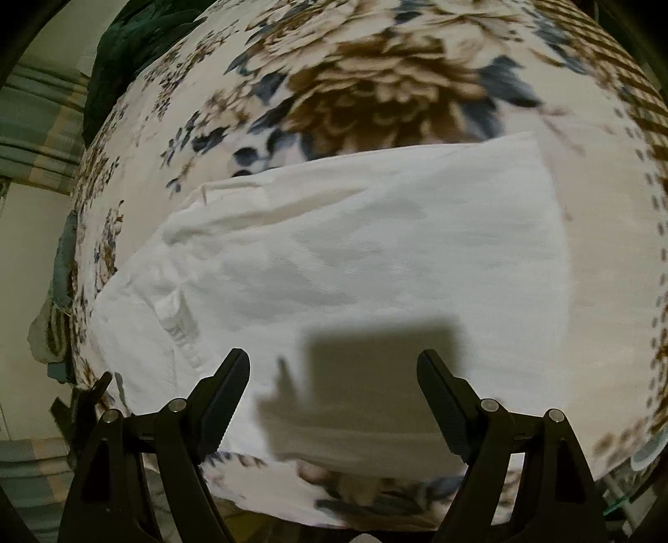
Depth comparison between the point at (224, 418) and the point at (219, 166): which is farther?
The point at (219, 166).

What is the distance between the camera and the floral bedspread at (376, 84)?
About 15.7 centimetres.

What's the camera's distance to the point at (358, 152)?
About 16.0 centimetres.

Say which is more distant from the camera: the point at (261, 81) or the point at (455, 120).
The point at (261, 81).

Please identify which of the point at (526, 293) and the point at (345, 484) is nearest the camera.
The point at (526, 293).

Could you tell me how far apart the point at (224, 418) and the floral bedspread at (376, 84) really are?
About 23.4 centimetres.

